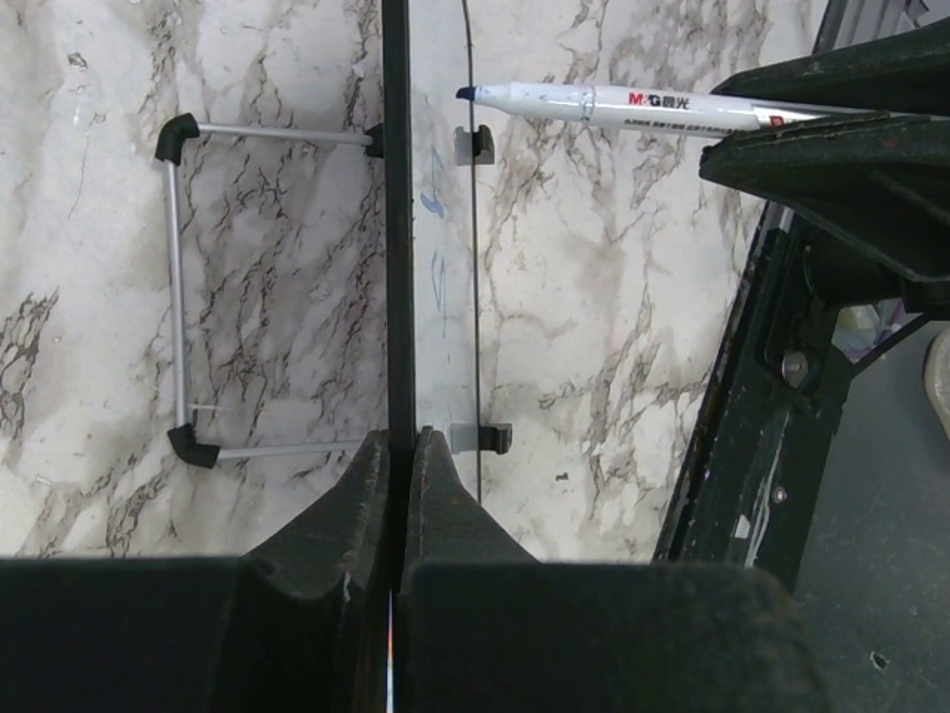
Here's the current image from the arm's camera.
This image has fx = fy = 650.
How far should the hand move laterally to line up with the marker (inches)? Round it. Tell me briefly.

Probably 2 in to the right.

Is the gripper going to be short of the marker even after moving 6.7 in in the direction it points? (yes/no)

No.

